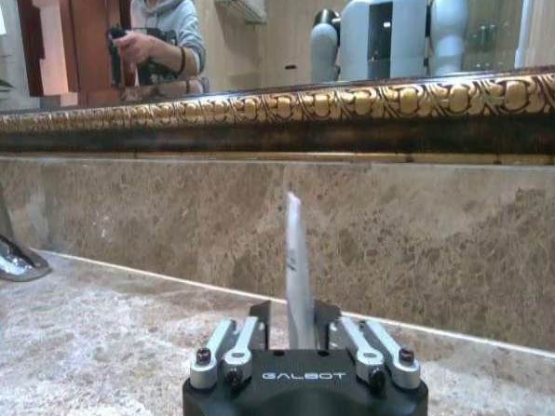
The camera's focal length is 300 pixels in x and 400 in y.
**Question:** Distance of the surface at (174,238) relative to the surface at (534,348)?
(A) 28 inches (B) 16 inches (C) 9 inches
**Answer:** (B) 16 inches

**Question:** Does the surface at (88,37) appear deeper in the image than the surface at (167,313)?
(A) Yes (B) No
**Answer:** (A) Yes

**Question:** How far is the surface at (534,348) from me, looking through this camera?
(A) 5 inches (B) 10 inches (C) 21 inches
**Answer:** (B) 10 inches

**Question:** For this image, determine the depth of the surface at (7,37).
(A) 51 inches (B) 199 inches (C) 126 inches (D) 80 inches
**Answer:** (A) 51 inches

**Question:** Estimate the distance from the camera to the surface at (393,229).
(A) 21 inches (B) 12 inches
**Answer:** (B) 12 inches

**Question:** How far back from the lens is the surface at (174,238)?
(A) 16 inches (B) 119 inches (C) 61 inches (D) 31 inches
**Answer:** (A) 16 inches

